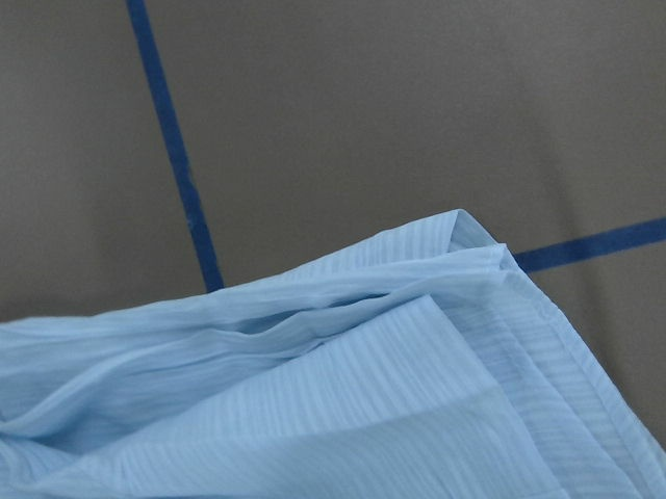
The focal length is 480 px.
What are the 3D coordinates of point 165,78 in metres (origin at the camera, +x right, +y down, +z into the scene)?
(-0.086, -0.087, 0.246)

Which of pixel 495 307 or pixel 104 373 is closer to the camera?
pixel 495 307

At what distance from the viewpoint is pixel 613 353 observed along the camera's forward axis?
0.692 feet

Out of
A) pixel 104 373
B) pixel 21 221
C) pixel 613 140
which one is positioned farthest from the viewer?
pixel 21 221

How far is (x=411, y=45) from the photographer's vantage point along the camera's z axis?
225mm

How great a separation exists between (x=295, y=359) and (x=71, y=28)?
21.1cm

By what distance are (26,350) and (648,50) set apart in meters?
0.322

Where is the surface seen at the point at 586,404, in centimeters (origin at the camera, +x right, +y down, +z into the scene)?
(11.0, 6.8, 20.9)

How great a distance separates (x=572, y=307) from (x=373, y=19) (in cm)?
16.2

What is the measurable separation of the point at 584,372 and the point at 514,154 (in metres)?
0.101

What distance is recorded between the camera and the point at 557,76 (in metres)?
0.213

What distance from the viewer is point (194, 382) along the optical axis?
9.03 inches

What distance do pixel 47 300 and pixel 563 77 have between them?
27.9cm

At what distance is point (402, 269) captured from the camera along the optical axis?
0.691 ft

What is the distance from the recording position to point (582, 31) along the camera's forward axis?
0.211 m

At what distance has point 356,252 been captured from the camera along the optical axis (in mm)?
218

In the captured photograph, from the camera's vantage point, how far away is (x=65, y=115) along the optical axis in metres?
0.254

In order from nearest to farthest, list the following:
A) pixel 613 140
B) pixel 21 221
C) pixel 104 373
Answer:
pixel 613 140 < pixel 104 373 < pixel 21 221

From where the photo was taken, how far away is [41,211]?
25.7 cm

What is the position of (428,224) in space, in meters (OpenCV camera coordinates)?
(0.042, -0.011, 0.215)

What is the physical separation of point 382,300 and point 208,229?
0.313 feet

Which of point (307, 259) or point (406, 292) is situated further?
point (307, 259)

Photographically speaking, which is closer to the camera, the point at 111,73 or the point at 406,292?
the point at 406,292
